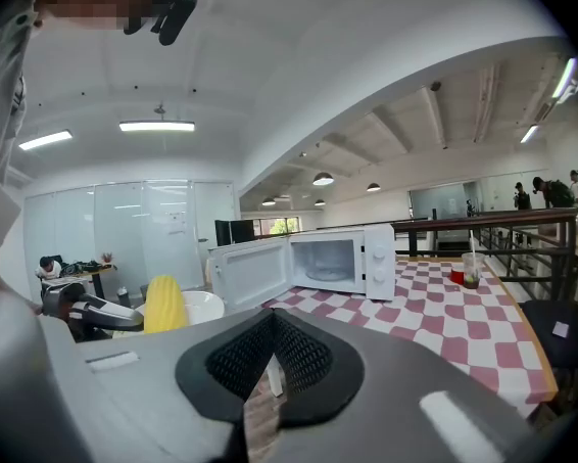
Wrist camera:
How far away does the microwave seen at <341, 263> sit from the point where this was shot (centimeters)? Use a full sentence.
The estimated depth of the microwave seen at <341, 263> from the camera is 83.6 centimeters.
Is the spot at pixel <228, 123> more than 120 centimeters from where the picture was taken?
Yes.
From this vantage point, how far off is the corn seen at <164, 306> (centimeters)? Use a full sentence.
Looking through the camera, the corn seen at <164, 306> is about 14.4 centimeters away.
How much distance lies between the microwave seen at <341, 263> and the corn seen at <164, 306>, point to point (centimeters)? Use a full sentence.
A string stretched from the microwave seen at <341, 263> to the corn seen at <164, 306> would measure 82.5 centimeters.
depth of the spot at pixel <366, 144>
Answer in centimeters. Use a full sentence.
Seen from the camera, the spot at pixel <366, 144> lies at a depth of 399.8 centimeters.
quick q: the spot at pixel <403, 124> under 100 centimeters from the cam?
No.
